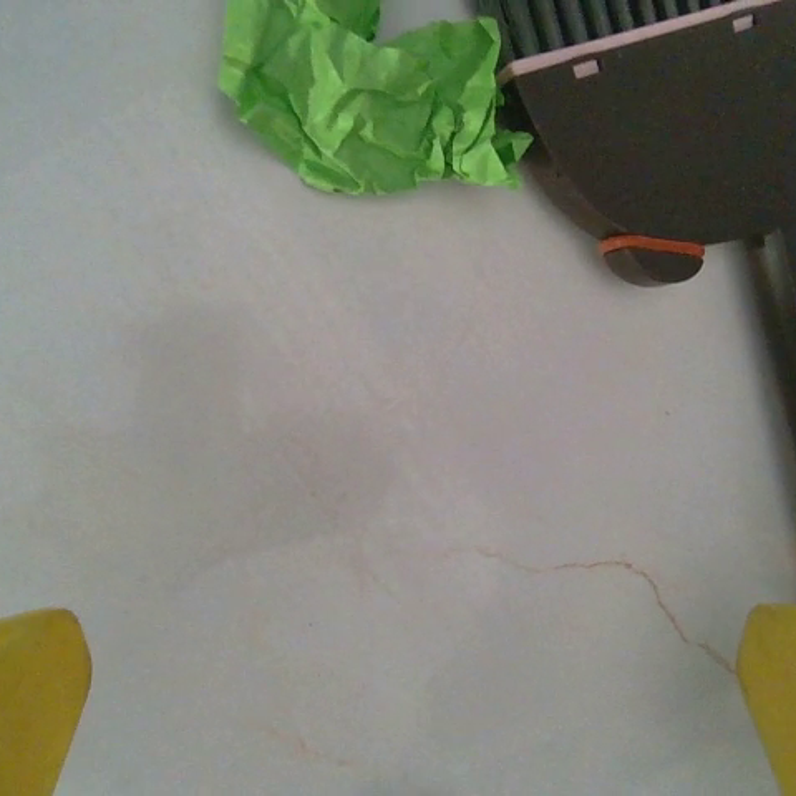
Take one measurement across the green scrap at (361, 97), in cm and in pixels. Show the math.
Real size ≈ 6.5 cm
Edge pixels: (228, 97), (499, 97)
Size in pixels = 499 − 228 = 271 px
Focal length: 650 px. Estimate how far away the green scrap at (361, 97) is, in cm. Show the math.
Depth = focal length × real size / size in pixels = 650 × 6.5 / 271 = 15.6 cm
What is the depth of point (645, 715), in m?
0.21
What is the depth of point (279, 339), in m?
0.17
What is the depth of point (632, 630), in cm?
20.9
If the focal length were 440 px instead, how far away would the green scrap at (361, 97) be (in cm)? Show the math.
Depth = focal length × real size / size in pixels = 440 × 6.5 / 271 = 10.6 cm
